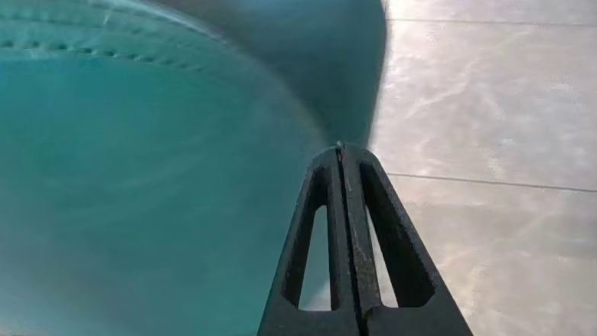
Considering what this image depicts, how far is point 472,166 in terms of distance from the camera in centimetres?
111.4

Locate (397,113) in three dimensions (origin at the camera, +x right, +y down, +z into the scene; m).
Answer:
(0.252, -0.137, 1.249)

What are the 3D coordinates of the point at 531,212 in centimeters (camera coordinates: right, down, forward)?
(48.7, 9.3, 101.7)

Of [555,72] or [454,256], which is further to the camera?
[555,72]

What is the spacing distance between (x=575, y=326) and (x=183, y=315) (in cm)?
81.5

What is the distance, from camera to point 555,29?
1.404m

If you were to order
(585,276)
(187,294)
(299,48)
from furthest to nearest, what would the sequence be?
(585,276) → (299,48) → (187,294)

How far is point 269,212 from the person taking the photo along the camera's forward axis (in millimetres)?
229

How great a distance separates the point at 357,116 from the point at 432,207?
71.3cm

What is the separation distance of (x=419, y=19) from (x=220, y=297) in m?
1.394

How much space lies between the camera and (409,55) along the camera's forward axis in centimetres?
139.7

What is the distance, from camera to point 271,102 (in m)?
0.188

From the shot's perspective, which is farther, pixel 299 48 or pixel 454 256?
pixel 454 256

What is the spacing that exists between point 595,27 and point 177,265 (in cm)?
152.9

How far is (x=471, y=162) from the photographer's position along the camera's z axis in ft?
3.679

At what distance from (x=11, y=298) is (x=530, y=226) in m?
0.968

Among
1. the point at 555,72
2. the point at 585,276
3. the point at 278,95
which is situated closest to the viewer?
the point at 278,95

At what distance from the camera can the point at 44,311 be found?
272 millimetres

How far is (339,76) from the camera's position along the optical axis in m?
0.400

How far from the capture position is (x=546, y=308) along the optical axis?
87.8 cm

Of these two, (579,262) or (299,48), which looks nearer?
(299,48)

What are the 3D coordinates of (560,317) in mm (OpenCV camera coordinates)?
(470, 267, 865)

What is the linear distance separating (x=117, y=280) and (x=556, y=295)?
880mm
